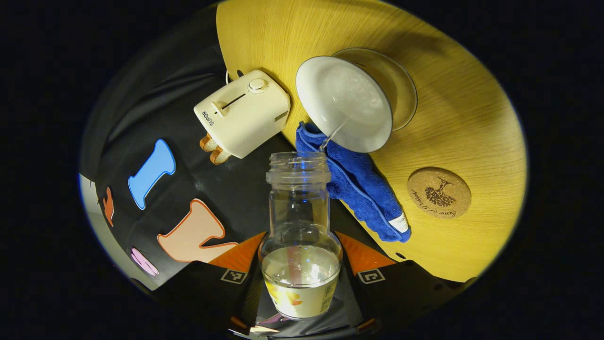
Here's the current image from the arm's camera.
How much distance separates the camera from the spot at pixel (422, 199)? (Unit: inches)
About 7 in from the camera.
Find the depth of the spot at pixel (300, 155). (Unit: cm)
I'd estimate 9 cm.
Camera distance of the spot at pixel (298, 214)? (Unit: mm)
89 mm or so.
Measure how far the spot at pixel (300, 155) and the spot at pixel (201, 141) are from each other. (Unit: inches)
roughly 11 in
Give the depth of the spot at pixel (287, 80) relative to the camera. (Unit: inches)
It's about 8 in away.
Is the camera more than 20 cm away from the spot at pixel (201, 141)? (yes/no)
yes
